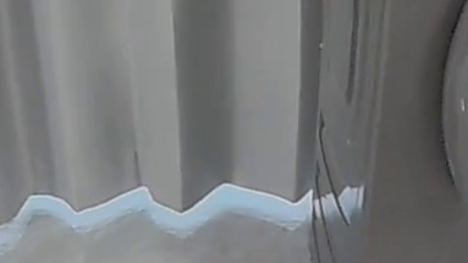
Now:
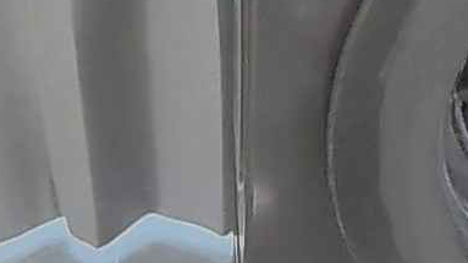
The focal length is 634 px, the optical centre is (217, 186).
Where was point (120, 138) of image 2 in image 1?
[206, 113]
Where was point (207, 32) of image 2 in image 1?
[289, 17]
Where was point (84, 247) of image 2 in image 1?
[167, 213]
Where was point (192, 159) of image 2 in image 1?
[268, 133]
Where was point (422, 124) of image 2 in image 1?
out of view
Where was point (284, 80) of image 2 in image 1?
[407, 44]
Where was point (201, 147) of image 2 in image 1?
[278, 121]
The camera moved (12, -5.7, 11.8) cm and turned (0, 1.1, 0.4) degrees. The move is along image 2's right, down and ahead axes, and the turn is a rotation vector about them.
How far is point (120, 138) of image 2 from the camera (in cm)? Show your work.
Match in image 1: (206, 113)
Lens distortion: small
Corrected for the turn = (206, 113) rotated by (0, -1.1, -0.4) degrees = (193, 113)
Disparity in x = 193 - 120 = 73 px
Pixels from centre = 193 - 217 = -24 px
Depth = (focal length * move right - pixels from centre * move ahead) / disparity = (634 * 12 - (-24) * 11.8) / 73 = (7608 - (-283.2)) / 73 = 7891.2 / 73 = 108.1 cm
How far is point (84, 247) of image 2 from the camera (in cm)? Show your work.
Match in image 1: (167, 213)
Lens distortion: small
Corrected for the turn = (167, 213) rotated by (0, -1.1, -0.4) degrees = (155, 213)
Disparity in x = 155 - 84 = 71 px
Pixels from centre = 155 - 217 = -62 px
Depth = (focal length * move right - pixels from centre * move ahead) / disparity = (634 * 12 - (-62) * 11.8) / 71 = (7608 - (-731.6)) / 71 = 8339.6 / 71 = 117.5 cm
